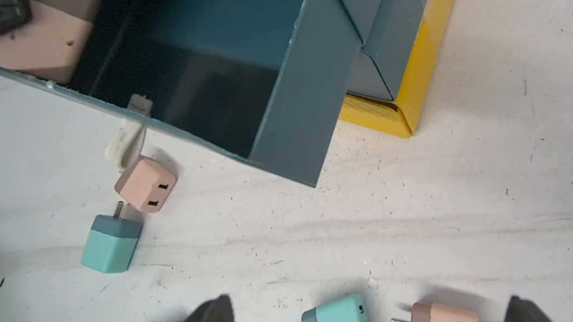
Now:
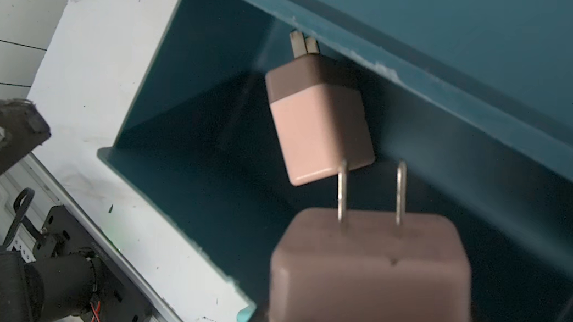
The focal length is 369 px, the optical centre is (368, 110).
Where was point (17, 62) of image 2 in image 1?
out of view
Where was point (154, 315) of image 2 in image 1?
out of view
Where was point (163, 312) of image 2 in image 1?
out of view
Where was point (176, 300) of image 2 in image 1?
out of view
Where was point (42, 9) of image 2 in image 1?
out of view
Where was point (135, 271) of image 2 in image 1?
out of view
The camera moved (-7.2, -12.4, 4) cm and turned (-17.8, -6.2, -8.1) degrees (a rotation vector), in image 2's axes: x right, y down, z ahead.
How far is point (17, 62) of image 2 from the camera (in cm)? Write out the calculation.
In image 1: out of view, so can't triangulate
Depth by eye ~ 54.3 cm
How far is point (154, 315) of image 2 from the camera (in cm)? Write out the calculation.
In image 1: out of view, so can't triangulate
Depth by eye ~ 40.1 cm
